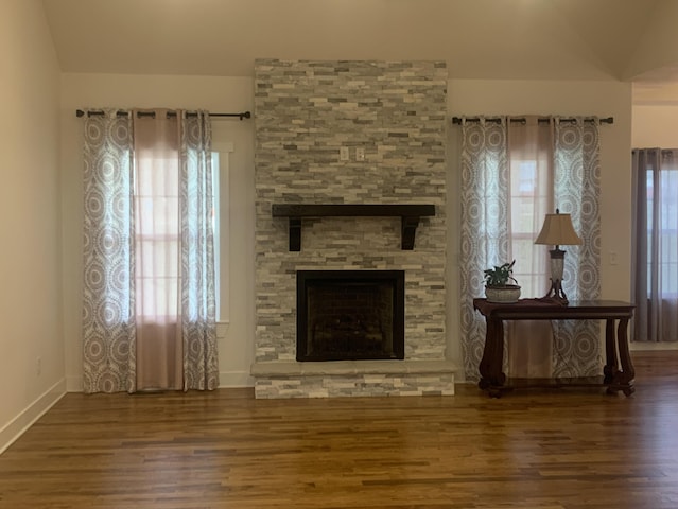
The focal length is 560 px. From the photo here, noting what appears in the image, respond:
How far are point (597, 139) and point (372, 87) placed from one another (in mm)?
2043

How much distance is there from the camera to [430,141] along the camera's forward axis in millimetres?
4781

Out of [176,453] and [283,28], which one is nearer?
[176,453]

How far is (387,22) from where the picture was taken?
4.45m

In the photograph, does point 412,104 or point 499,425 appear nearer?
point 499,425

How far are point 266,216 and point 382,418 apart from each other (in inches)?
73.5

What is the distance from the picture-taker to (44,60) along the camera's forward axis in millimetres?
4276

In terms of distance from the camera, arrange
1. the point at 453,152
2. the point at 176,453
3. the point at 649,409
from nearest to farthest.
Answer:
the point at 176,453 < the point at 649,409 < the point at 453,152

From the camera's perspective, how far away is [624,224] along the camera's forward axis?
5.08 metres

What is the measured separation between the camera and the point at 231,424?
3909 mm

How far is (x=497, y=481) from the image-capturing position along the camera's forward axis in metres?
3.00

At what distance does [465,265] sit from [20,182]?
3.47 m

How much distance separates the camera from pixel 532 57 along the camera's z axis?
15.7 feet

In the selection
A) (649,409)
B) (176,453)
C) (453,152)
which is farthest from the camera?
(453,152)

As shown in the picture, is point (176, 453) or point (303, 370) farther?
point (303, 370)

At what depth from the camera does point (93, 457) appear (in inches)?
132

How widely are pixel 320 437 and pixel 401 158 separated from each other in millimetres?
2383

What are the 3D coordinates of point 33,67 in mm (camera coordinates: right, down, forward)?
(-2206, -1352, 4061)

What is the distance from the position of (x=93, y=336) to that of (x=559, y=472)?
363 cm

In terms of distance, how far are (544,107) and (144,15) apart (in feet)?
11.3

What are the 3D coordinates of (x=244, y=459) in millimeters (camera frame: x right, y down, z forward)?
(-552, 1201, 3290)

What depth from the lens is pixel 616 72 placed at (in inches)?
195

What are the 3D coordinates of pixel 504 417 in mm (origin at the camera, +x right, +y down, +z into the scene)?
(1195, 1176, 4057)
